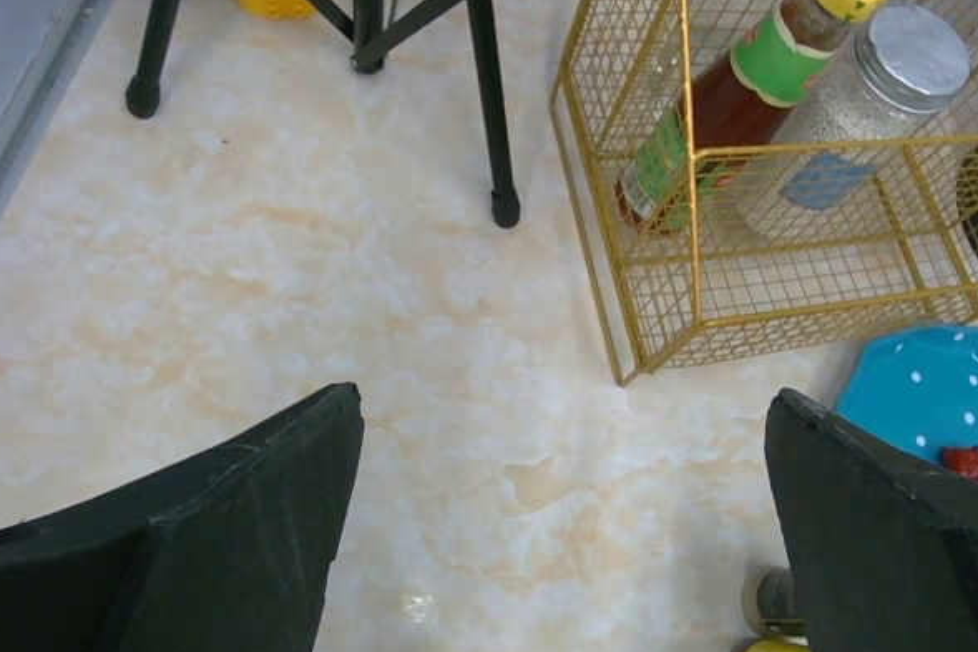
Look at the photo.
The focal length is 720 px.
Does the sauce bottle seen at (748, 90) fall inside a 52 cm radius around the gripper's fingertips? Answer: yes
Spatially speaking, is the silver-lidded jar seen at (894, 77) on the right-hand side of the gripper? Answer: yes
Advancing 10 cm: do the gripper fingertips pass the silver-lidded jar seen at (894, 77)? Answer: no
